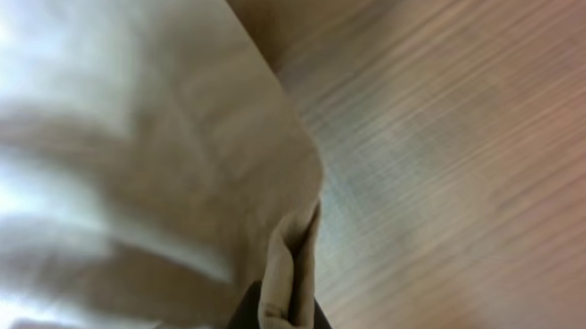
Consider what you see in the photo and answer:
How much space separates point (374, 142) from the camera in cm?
13.4

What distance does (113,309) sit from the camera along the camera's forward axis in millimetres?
155

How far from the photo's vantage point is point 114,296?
0.508ft

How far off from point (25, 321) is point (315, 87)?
0.160 meters

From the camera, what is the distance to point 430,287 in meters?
0.172

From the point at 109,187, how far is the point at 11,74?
1.99 inches

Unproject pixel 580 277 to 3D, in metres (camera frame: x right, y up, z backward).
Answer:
(0.138, -0.054, -0.180)

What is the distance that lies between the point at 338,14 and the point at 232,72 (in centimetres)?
4.1

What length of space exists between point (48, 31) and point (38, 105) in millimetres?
28

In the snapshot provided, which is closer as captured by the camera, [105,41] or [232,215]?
[105,41]

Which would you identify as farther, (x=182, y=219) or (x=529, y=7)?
(x=182, y=219)

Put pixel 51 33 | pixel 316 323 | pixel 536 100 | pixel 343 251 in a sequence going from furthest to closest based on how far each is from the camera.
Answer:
pixel 343 251 → pixel 536 100 → pixel 51 33 → pixel 316 323

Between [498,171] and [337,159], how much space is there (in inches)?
2.56

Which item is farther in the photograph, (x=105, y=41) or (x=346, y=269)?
(x=346, y=269)

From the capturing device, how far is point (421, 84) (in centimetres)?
12.6

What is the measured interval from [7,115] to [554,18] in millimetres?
188

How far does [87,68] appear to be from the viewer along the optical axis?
0.399 feet

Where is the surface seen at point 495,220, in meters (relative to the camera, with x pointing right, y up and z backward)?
(0.085, -0.024, -0.158)

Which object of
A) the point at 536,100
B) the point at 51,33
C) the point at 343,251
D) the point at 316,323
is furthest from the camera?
the point at 343,251

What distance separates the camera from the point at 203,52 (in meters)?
0.125

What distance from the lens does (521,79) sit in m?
0.129

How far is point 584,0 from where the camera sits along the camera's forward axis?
0.392 feet

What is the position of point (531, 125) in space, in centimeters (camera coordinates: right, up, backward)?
(8.8, 1.4, -13.9)
